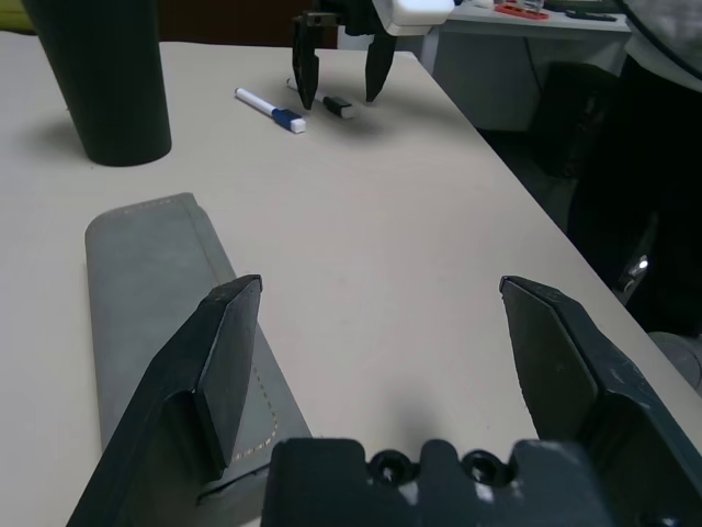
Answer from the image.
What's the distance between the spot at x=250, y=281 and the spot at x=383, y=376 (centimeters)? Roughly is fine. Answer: About 8cm.
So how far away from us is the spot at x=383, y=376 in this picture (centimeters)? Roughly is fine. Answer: About 18cm.
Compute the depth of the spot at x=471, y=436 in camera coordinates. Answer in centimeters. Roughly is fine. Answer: About 16cm.
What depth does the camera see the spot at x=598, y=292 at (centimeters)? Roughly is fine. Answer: About 23cm.
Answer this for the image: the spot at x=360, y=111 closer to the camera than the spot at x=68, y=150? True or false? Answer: False.
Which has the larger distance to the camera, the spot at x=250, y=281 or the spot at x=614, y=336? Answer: The spot at x=614, y=336.
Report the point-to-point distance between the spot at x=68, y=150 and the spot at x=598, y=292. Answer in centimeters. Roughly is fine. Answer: About 37cm.
